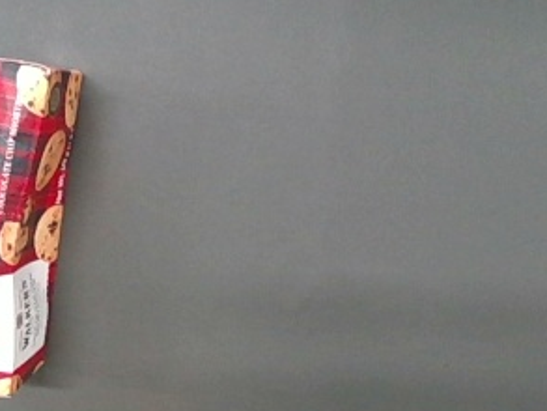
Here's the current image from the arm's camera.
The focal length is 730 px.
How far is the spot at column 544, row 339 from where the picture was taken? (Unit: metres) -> ~0.60 metres
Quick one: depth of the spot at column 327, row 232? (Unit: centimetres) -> ~57 centimetres
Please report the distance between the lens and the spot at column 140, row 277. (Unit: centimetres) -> ~56 centimetres
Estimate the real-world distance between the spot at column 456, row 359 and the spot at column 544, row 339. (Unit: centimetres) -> ~7 centimetres
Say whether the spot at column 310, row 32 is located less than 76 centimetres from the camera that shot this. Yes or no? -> Yes
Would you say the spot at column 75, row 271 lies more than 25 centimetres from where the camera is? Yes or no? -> Yes
